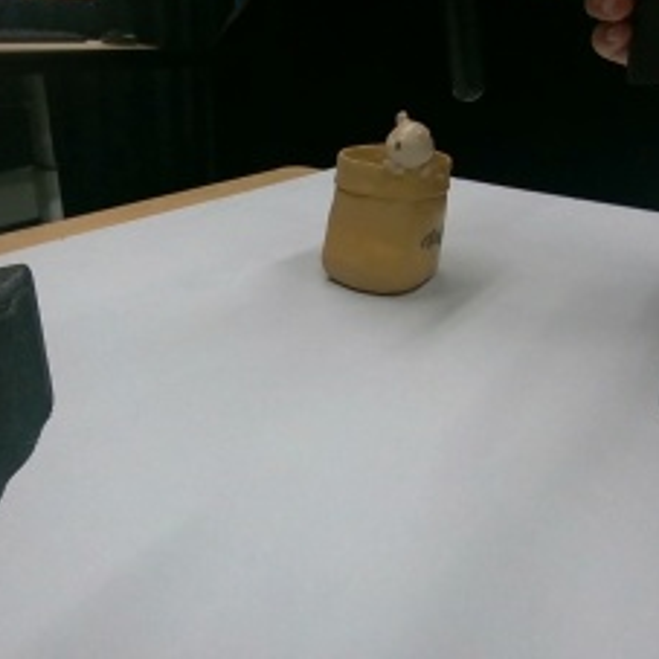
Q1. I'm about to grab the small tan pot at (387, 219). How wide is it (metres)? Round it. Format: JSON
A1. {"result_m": 0.07}

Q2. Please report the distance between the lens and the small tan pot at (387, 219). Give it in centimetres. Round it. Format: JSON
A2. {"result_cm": 37}

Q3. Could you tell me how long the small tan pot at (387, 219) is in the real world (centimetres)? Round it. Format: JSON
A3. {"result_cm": 11}

